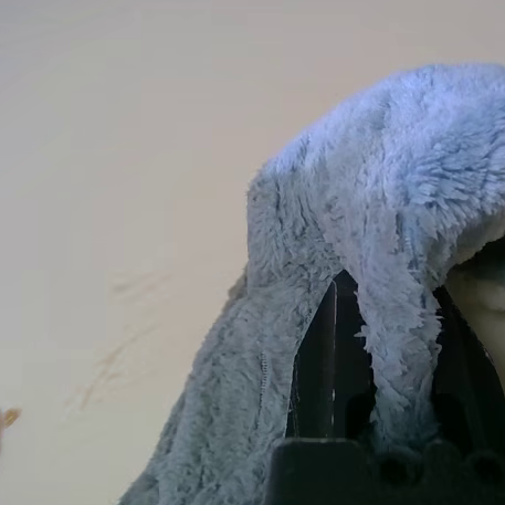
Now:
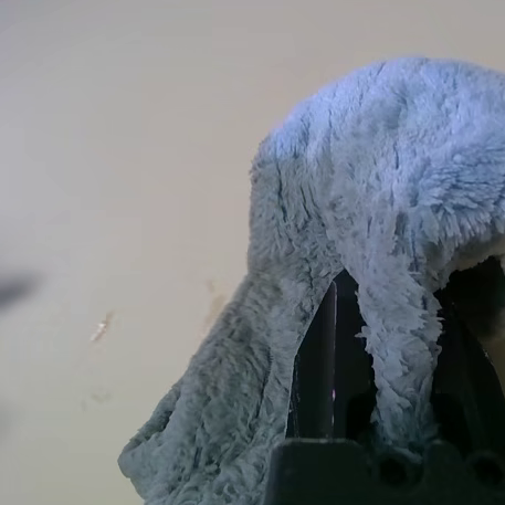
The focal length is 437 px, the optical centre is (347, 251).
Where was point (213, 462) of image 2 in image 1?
moved
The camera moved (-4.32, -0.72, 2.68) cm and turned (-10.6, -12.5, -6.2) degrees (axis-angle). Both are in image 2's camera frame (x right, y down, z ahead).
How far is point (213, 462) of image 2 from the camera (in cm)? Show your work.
In image 1: it moved, so can't triangulate
Estimated depth ≈ 11.1 cm
